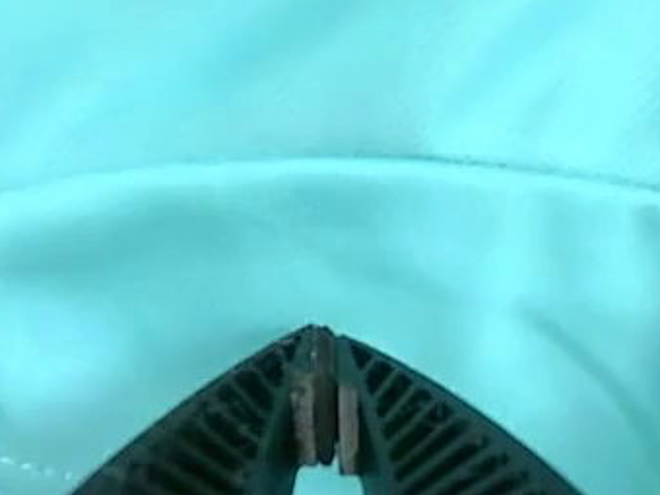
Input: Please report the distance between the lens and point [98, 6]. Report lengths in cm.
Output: That's 13.3 centimetres.
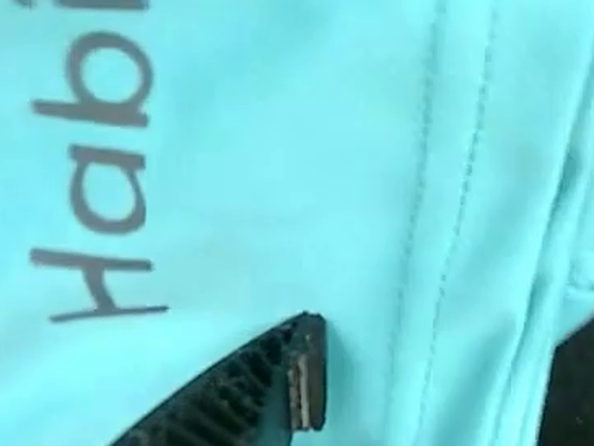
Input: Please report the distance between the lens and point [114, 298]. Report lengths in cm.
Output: That's 14.8 centimetres.
